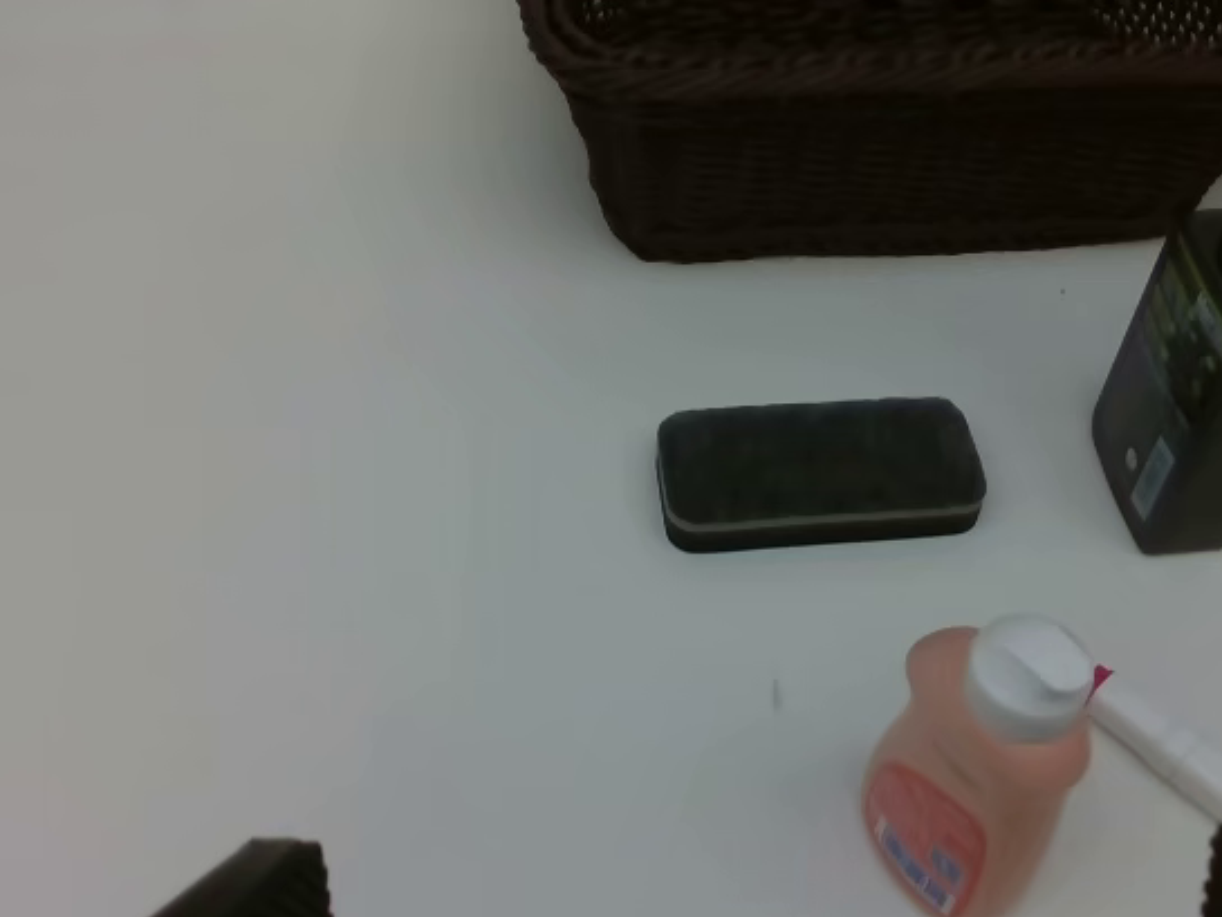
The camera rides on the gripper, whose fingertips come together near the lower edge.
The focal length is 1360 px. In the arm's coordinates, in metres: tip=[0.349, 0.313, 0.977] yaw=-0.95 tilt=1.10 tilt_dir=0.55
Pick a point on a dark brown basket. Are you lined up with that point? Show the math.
Dark brown basket: pixel (754, 126)
Going straight down, the gripper lands: below the picture
Offset right in the picture ≈ 0.026 m
Offset up in the picture ≈ 0.323 m
Picture right, in the arm's axes = (cos(yaw), sin(yaw)) = (cos(-0.95), sin(-0.95)) = (0.582, -0.813)
Picture up, in the arm's axes = (-sin(yaw), cos(yaw)) = (0.813, 0.582)
Move = offset right × picture right + offset up × picture up = 0.026 × (0.582, -0.813) + 0.323 × (0.813, 0.582) = (0.278, 0.167) m
Goal = tip + move = (0.349, 0.313) + (0.278, 0.167) = (0.627, 0.480) m
Length of the move = √(0.278² + 0.167²) = 0.324 m
Lined up (within 0.02 m)? 0.324 ≥ 0.02, so no
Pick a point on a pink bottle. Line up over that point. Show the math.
Pink bottle: pixel (949, 826)
Going straight down, the gripper lands: below the picture
Offset right in the picture ≈ 0.077 m
Offset up in the picture ≈ 0.105 m
Picture right, in the arm's axes = (cos(yaw), sin(yaw)) = (cos(-0.95), sin(-0.95)) = (0.582, -0.813)
Picture up, in the arm's axes = (-sin(yaw), cos(yaw)) = (0.813, 0.582)
Move = offset right × picture right + offset up × picture up = 0.077 × (0.582, -0.813) + 0.105 × (0.813, 0.582) = (0.130, -0.001) m
Goal = tip + move = (0.349, 0.313) + (0.130, -0.001) = (0.479, 0.312) m
Length of the move = √(0.130² + (-0.001)²) = 0.130 m
Already lined up (within 0.02 m)? 0.130 ≥ 0.02, so no
